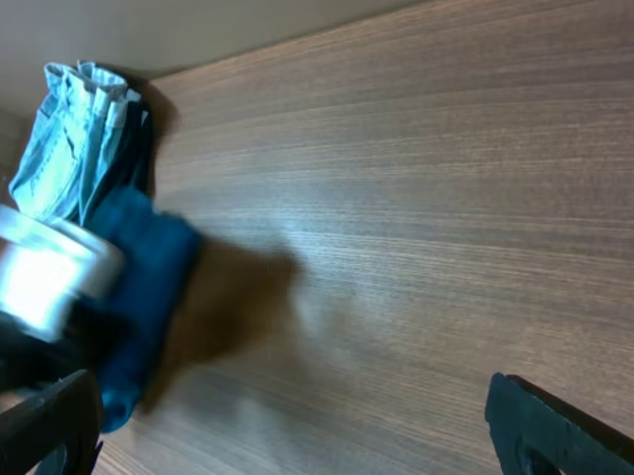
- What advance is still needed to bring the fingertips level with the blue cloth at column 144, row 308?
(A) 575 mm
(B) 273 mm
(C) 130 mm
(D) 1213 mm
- B
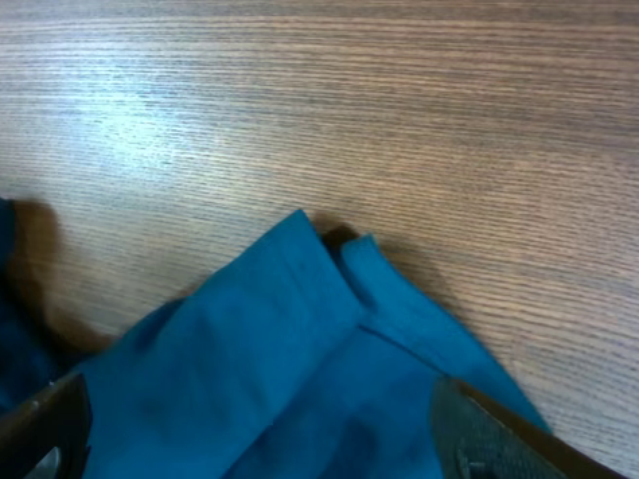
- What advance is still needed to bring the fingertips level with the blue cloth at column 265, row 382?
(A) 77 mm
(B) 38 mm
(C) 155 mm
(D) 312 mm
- A
